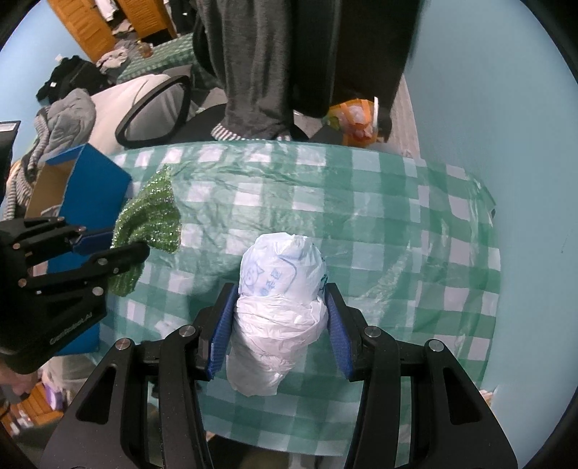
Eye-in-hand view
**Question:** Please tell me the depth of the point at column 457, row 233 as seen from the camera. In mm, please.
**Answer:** 213 millimeters

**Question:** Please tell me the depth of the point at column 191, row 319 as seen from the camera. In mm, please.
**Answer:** 236 millimeters

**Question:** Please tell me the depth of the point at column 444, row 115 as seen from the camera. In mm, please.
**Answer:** 374 millimeters

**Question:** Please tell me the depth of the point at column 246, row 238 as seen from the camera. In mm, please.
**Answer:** 253 millimeters

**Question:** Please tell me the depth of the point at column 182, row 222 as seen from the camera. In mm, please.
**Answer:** 271 millimeters

